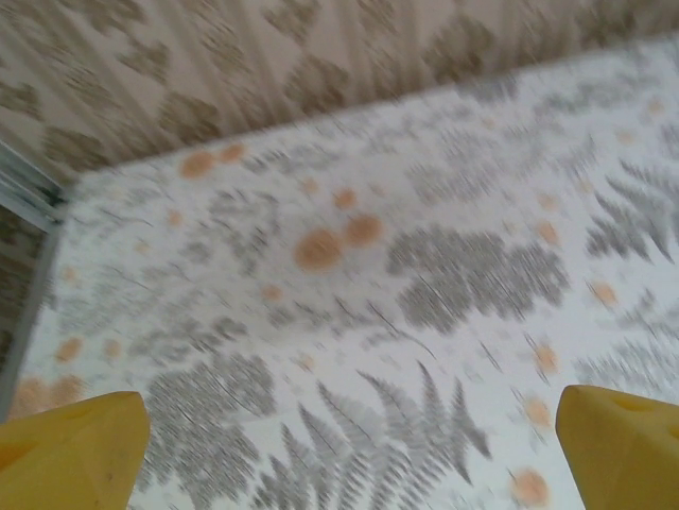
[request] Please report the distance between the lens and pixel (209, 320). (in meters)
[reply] 0.342 meters
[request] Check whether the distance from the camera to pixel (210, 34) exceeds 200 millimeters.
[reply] Yes
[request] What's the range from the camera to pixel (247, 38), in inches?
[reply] 14.4 inches
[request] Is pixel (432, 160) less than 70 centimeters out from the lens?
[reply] Yes
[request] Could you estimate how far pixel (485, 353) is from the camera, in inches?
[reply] 11.0 inches
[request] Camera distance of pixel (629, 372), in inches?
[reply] 10.0 inches
